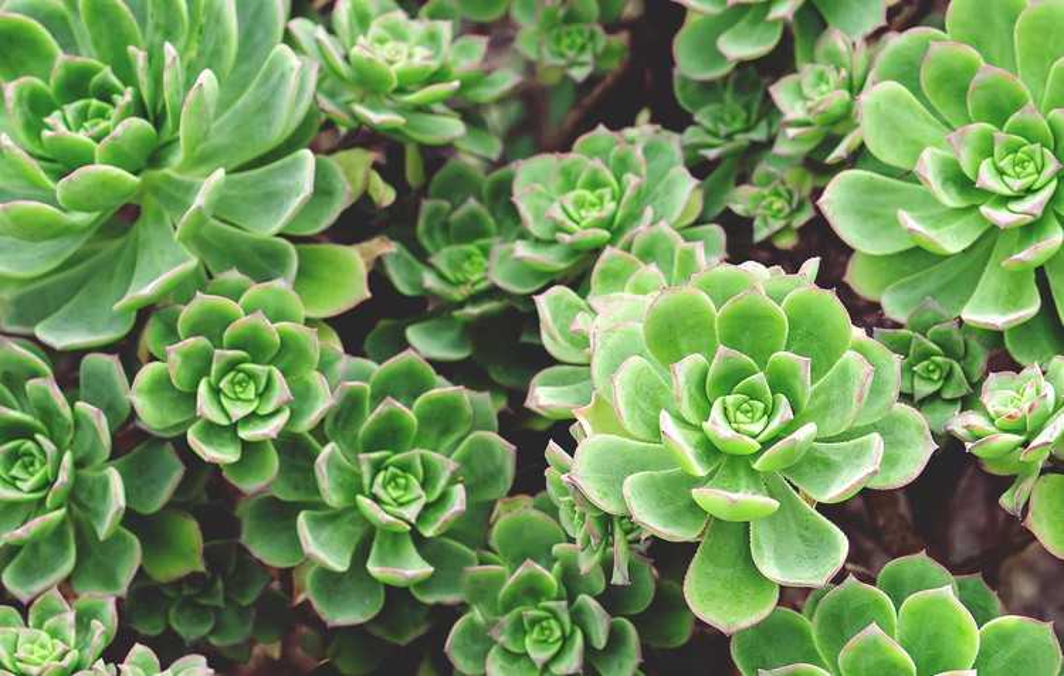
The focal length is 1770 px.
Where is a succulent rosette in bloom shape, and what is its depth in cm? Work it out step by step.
Position in the image: (745, 431)
Edge pixels: (717, 267), (768, 612)
Apparent size = sqrt((768 - 717)**2 + (612 - 267)**2) = 349 px
Real size ~ 11.0 cm
Distance from the camera = focal length * real size / apparent size = 1770 * 11.0 / 349 = 55.8 cm
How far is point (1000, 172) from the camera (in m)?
0.629
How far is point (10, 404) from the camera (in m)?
0.653
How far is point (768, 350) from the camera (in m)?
0.565
